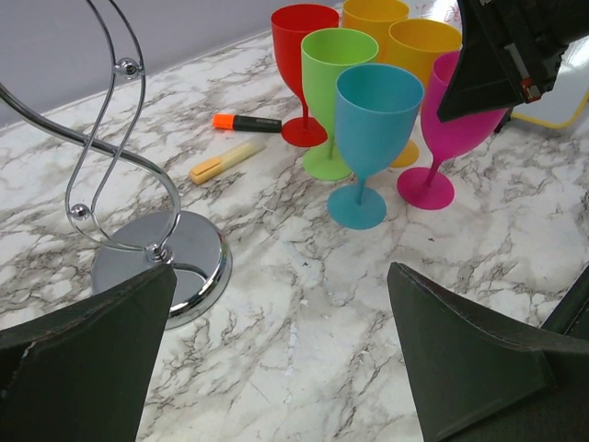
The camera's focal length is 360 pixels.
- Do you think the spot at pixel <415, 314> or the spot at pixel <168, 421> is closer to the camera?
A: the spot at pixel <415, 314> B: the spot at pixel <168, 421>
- A
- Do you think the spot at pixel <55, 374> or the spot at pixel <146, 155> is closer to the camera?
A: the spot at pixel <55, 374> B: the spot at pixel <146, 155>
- A
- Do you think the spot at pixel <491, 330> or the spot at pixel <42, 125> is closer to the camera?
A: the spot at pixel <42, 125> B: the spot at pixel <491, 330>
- B
